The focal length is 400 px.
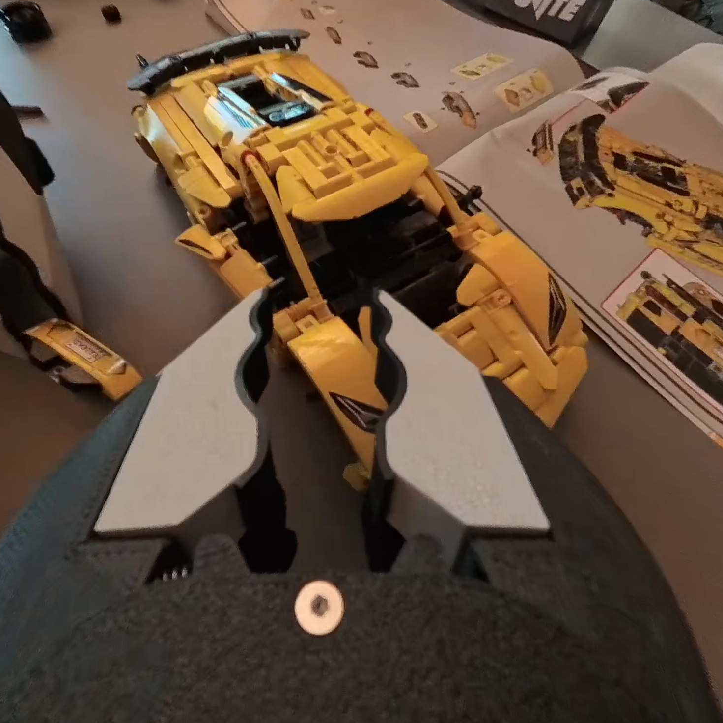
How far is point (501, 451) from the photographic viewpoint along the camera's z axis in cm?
7.9

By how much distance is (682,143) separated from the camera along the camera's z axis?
276mm

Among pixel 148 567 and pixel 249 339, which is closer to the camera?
pixel 148 567

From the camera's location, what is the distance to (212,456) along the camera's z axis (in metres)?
0.073

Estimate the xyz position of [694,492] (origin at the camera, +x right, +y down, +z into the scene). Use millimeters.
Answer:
(147, 57, 198)

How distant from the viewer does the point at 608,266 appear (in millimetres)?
240

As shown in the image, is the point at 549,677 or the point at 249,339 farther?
the point at 249,339

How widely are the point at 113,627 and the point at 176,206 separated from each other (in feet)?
0.771

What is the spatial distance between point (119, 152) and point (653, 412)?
344mm

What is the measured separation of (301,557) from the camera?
163 mm

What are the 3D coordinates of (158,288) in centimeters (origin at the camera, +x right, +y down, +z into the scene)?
(-11.1, -4.1, 20.2)

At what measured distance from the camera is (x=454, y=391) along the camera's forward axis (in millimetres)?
92

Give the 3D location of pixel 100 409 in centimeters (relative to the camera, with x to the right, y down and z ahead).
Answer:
(-12.1, 2.1, 17.3)

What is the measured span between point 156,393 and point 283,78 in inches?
7.74

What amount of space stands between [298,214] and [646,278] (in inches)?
8.26

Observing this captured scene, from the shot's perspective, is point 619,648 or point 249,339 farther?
point 249,339

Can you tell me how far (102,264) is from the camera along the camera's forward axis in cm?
20.3

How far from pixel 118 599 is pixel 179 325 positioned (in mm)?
163

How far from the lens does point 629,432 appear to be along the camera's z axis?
206 mm

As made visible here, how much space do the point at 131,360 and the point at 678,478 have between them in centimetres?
26.2

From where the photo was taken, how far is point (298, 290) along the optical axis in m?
0.168
